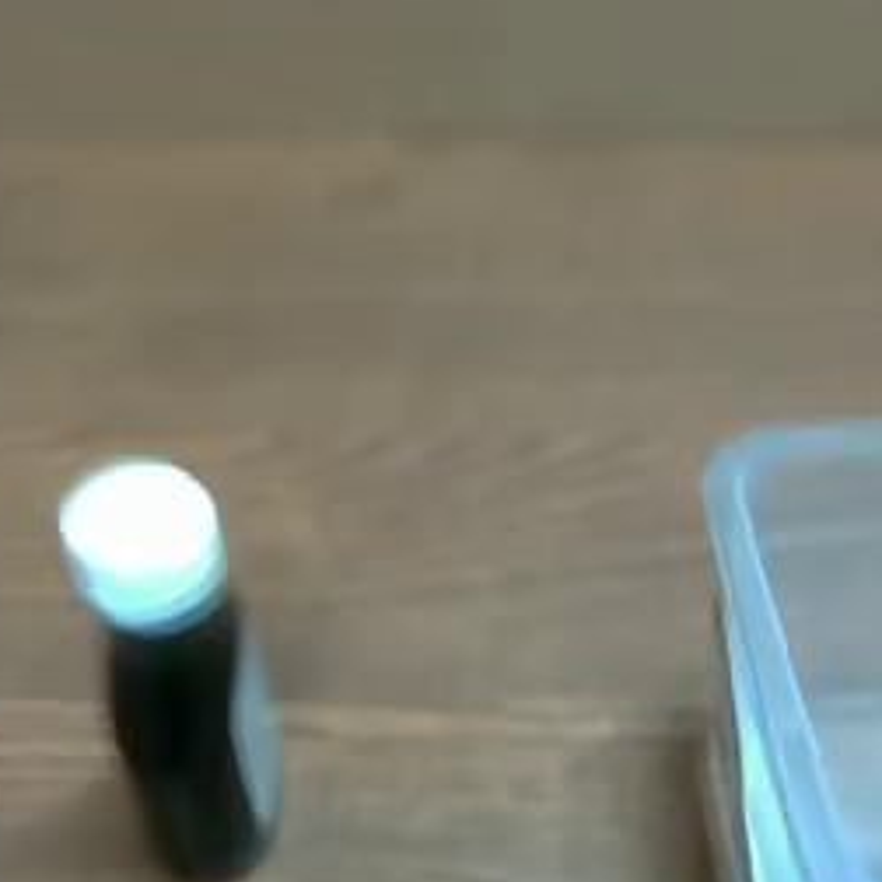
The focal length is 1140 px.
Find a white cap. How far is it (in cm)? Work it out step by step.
Pixel: (138, 516)
Opposite edges: (123, 464), (164, 627)
Size in pixels = sqrt((164 - 123)^2 + (627 - 464)^2) = 168 px
Real size ≈ 3.8 cm
Distance from the camera = focal length * real size / size in pixels = 1140 * 3.8 / 168 = 25.8 cm
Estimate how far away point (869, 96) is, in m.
0.62
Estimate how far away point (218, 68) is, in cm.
61.0
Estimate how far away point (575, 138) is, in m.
0.64
